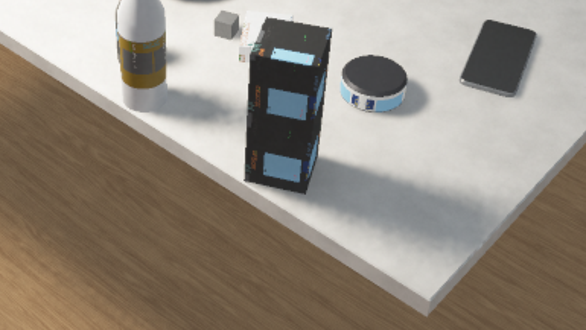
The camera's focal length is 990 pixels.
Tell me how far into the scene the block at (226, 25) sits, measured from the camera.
It's about 139.2 cm away.
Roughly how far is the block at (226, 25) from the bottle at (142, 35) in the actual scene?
It's about 21.7 cm.
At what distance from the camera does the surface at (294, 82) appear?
108.5 cm, roughly.
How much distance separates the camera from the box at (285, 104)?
Somewhere near 110.9 cm.
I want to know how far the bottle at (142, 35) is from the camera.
The camera is 119.8 cm from the bottle at (142, 35).
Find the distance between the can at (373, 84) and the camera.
Its depth is about 130.1 cm.
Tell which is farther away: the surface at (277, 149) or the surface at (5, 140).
My answer is the surface at (5, 140).
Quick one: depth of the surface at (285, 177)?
118.7 cm or so.
